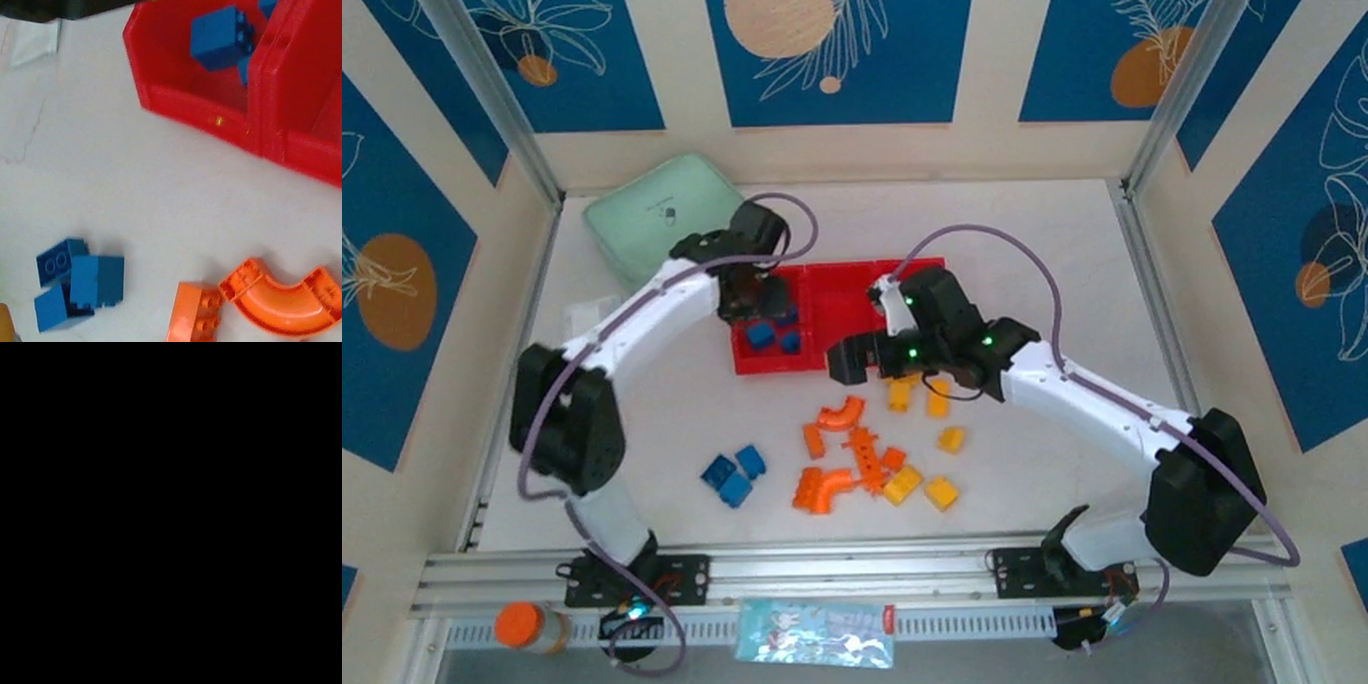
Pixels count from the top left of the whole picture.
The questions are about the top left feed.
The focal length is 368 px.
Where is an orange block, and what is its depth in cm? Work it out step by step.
Location: (195, 318)
Endpoints: (172, 316), (217, 326)
Size in pixels = √((217 − 172)² + (326 − 316)²) = 46 px
Physical size ≈ 3.3 cm
Depth = focal length × physical size / size in pixels = 368 × 3.3 / 46 = 26.4 cm
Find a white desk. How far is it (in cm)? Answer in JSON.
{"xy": [79, 155], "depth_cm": 38.5}
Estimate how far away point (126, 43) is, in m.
0.267
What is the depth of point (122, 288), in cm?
31.9
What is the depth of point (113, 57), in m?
0.386
